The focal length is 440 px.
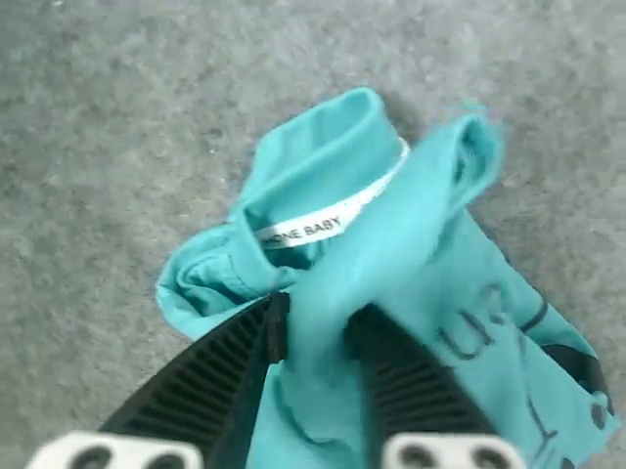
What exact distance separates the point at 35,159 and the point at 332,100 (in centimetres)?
10.5

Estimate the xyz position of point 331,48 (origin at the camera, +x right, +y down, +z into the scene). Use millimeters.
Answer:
(3, -64, 152)

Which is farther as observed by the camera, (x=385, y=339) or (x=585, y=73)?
(x=585, y=73)

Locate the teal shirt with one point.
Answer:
(324,166)

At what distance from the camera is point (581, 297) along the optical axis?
0.183 m

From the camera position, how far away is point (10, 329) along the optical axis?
0.167 meters

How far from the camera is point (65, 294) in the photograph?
0.166m

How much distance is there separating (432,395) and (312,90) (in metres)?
0.109

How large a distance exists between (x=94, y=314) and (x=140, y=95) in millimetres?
83

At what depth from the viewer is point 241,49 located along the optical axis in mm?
150

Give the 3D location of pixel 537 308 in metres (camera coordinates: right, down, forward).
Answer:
(0.082, 0.028, 0.169)

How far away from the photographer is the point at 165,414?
0.083 m

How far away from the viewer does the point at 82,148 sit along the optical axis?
0.153 metres

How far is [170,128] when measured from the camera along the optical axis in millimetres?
154

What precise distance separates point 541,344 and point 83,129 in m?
0.185

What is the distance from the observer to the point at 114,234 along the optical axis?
161 mm

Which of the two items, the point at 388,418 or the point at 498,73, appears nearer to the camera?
the point at 388,418

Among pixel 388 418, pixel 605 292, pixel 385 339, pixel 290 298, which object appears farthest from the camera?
pixel 605 292
